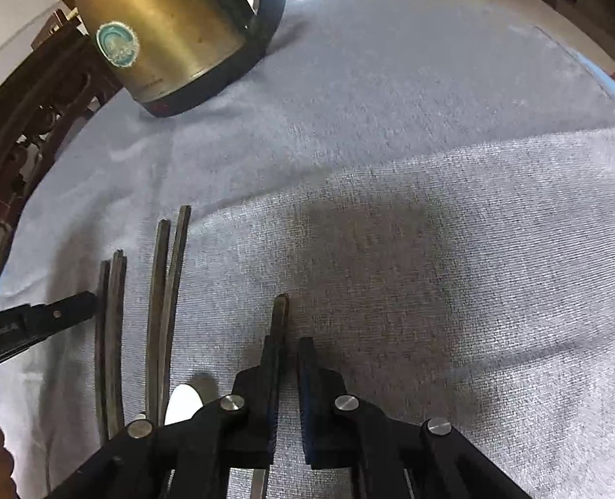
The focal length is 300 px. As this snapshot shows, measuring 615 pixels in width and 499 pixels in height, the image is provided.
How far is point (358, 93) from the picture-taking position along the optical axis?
18.2cm

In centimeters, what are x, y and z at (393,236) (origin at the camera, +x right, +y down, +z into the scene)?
(4.0, -0.6, 13.4)

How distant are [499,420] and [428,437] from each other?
58 millimetres

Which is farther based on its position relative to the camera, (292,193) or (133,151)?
(133,151)

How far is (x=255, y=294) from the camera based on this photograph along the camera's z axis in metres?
0.143

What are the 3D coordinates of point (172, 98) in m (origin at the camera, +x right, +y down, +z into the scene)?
(-0.119, -0.141, 0.228)

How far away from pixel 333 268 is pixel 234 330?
0.056m

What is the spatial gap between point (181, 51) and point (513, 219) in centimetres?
26.2

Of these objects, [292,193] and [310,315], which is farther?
[292,193]

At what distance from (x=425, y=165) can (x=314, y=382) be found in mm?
119

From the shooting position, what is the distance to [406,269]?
0.415 feet

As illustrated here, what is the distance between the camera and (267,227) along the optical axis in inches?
6.19

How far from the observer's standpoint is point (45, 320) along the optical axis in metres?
0.124

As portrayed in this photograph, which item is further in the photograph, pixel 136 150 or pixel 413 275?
pixel 136 150

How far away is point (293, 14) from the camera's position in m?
0.284

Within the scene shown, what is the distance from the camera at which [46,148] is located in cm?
40.7

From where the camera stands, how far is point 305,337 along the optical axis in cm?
12.0
